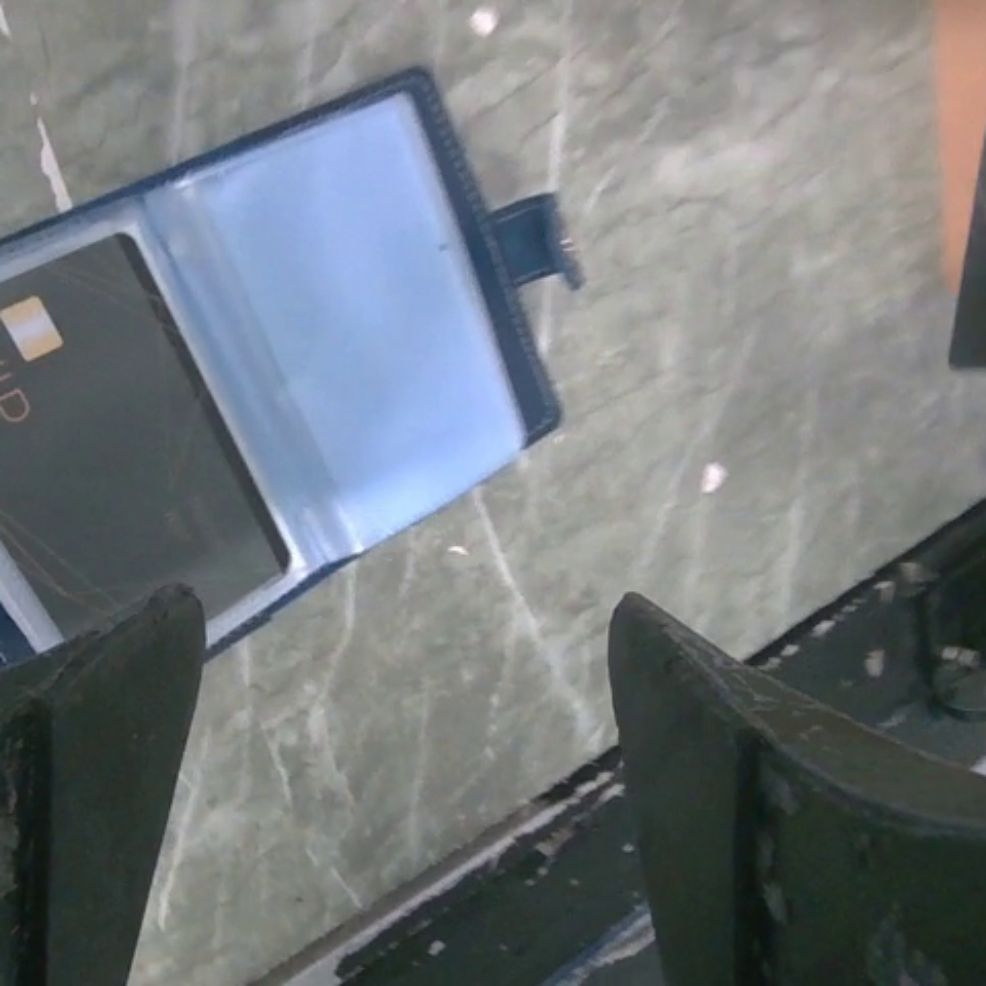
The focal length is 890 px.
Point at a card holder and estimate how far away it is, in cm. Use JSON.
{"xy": [251, 323], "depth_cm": 20.1}
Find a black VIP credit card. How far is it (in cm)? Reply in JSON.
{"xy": [46, 370], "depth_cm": 18.0}
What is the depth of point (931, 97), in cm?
33.4
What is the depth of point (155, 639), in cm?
12.3
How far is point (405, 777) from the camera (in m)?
0.256
